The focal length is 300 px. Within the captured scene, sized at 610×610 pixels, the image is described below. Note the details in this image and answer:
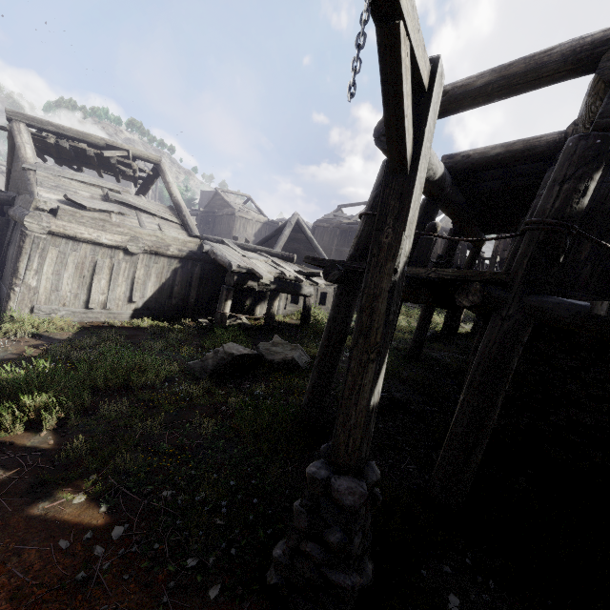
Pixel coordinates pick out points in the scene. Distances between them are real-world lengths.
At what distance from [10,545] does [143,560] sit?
122cm

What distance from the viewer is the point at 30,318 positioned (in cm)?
852

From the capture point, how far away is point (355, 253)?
4945mm

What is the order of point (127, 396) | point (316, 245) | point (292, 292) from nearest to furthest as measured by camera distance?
point (127, 396) < point (292, 292) < point (316, 245)

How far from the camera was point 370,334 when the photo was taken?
266cm

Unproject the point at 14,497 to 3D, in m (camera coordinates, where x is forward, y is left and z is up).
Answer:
(3.35, 3.18, -2.11)

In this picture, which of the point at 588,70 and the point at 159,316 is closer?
the point at 588,70

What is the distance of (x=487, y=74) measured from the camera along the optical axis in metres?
4.05

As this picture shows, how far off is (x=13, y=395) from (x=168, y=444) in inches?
98.4

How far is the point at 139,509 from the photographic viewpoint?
346 cm

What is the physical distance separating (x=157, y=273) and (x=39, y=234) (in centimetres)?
338

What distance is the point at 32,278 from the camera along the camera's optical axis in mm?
8328

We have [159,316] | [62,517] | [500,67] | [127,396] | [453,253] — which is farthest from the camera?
[159,316]

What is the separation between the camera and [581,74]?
144 inches

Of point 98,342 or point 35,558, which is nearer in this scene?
point 35,558

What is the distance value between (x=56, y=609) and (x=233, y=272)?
29.1 ft

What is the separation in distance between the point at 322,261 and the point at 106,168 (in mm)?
13179

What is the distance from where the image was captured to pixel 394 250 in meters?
2.58

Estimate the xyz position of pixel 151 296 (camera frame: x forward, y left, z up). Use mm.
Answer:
(11008, 5556, 292)

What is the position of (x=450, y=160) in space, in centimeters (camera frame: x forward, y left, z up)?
(642, -306, 304)

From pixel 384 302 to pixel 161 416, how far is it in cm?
434

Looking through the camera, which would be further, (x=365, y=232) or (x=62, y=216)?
(x=62, y=216)

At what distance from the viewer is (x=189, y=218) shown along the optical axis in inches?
480
